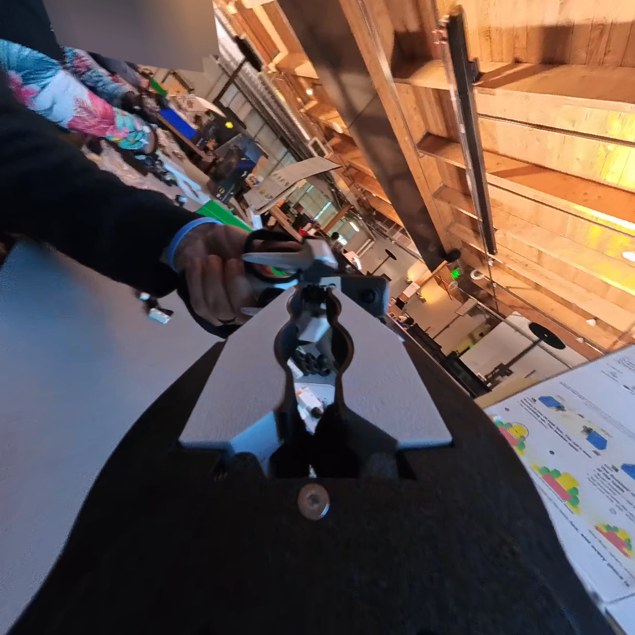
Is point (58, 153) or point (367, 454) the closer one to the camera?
point (367, 454)

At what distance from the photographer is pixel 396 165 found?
481.0cm

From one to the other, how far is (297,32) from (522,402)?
444.0cm

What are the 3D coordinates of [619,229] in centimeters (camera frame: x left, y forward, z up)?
(-358.1, 315.8, 104.1)

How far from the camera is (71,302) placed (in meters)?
0.26

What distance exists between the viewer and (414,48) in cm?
339.4

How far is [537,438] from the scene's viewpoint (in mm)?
458

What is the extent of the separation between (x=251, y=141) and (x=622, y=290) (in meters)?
5.49

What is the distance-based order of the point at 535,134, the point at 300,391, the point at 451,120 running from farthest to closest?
the point at 451,120 → the point at 535,134 → the point at 300,391

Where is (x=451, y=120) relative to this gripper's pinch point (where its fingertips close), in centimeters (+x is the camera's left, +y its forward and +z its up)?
(-196.5, 374.1, 286.8)

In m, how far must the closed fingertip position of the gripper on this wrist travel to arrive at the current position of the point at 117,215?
0.23

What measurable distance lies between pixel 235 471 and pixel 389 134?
17.714 ft

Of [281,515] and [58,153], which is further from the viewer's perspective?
[58,153]

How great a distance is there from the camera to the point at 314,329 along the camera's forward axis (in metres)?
0.16

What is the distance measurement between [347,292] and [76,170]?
292 mm

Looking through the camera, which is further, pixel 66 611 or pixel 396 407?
pixel 396 407

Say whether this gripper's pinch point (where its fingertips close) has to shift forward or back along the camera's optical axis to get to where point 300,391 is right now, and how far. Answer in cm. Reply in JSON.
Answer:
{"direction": "forward", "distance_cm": 30.3}

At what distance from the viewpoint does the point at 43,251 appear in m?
0.28

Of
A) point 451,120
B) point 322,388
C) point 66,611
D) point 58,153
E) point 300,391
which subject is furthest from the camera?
point 451,120

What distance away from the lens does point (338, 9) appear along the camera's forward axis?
310.8 centimetres

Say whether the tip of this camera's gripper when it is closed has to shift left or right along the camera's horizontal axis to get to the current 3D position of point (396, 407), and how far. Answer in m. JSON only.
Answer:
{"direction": "right", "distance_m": 0.022}

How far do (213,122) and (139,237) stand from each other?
112.19 inches

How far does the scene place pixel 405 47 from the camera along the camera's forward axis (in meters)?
3.47

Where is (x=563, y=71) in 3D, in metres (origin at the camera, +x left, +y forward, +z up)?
(-2.128, 2.303, 2.125)

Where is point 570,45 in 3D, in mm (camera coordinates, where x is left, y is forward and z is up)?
(-2085, 2200, 2246)

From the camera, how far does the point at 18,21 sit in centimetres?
53.9

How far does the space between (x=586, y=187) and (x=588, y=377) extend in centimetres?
389.9
